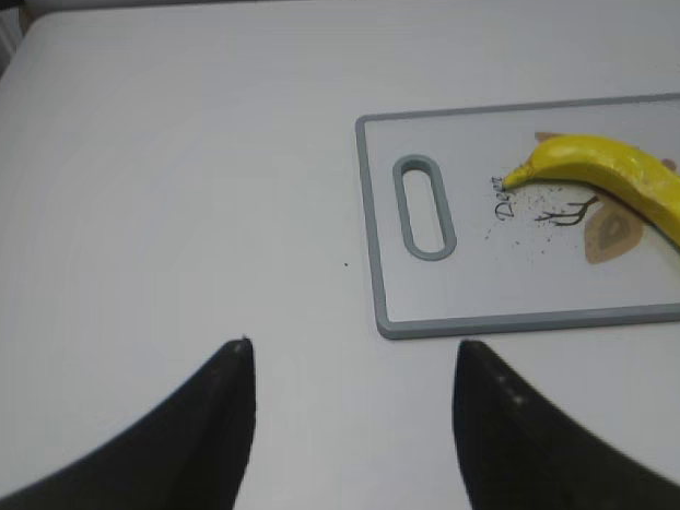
(1) How far from the camera would you say the spot at pixel [318, 411] is?
1: 34.3 cm
2: 72.6 cm
3: 16.2 cm
Solution: 1
(2) How far from the camera would you say the spot at pixel [460, 436] is?
1: 17.0 cm
2: 11.4 cm
3: 7.7 cm
4: 5.2 cm
Solution: 2
(3) How far from the camera would you say the spot at pixel [610, 64] is?
1: 81.6 cm
2: 126.1 cm
3: 194.7 cm
4: 52.9 cm
Solution: 4
(4) How far from the camera would you say the spot at pixel [40, 173] is?
1: 47.3 cm
2: 69.9 cm
3: 32.0 cm
Solution: 1
(5) How far from the camera would you say the spot at pixel [31, 429] is?
1: 34.4 cm
2: 8.4 cm
3: 69.4 cm
4: 17.0 cm
Solution: 1
